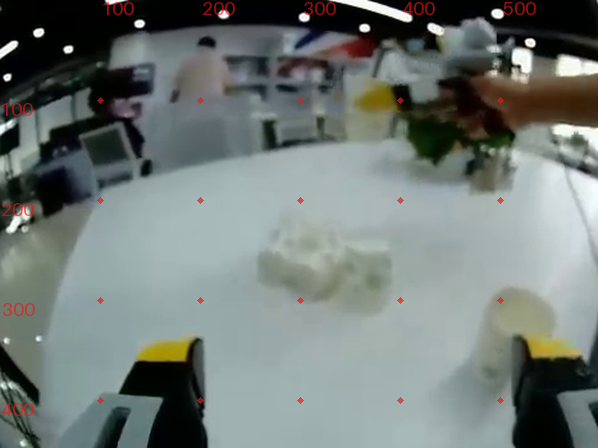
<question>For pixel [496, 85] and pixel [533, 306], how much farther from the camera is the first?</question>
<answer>5.2 cm</answer>
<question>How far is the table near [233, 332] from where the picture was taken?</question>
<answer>30.4 cm</answer>
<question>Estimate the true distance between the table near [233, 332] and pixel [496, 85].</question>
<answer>42.8 cm</answer>
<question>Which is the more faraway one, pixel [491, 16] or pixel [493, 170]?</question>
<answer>pixel [491, 16]</answer>
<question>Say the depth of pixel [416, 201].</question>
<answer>62.1 cm</answer>
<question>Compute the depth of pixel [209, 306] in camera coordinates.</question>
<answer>34.4 cm</answer>
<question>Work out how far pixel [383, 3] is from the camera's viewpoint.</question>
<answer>362.4 cm</answer>
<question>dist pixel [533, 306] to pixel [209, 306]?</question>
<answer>37.6 cm</answer>
